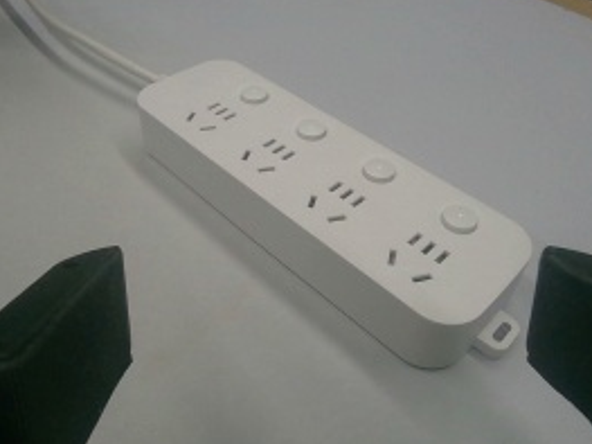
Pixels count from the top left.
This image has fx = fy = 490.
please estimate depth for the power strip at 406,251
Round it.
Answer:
19 cm
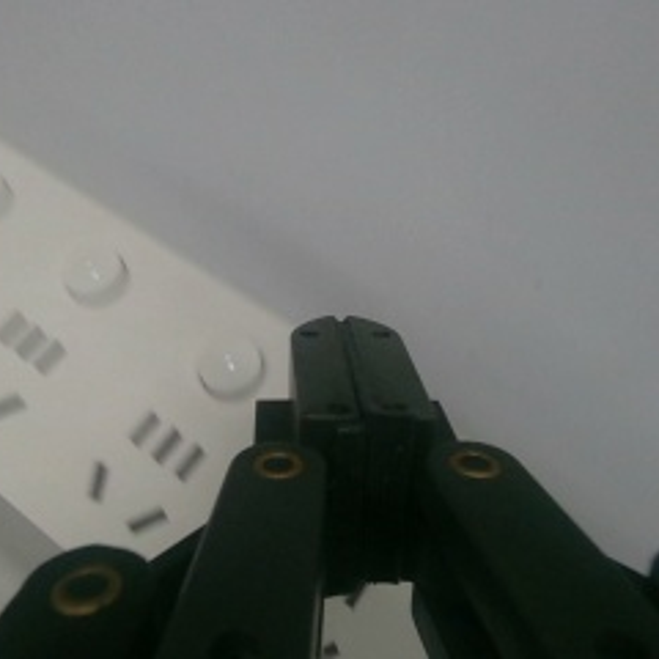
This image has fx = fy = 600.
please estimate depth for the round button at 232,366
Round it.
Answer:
13 cm
